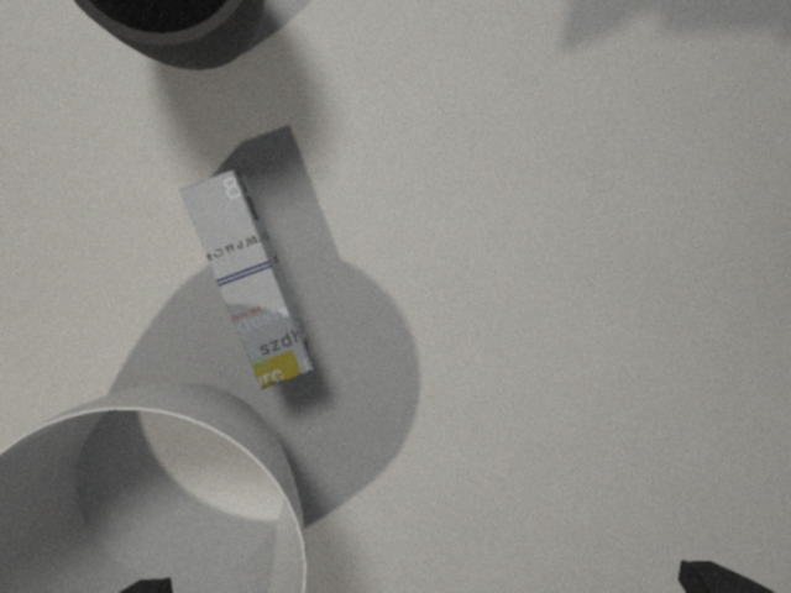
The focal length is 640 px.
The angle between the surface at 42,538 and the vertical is 11°.
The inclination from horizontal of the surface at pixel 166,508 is 0°.
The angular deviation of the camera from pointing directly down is 9°.
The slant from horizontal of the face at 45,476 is 78°.
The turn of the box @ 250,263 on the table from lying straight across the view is 70°.
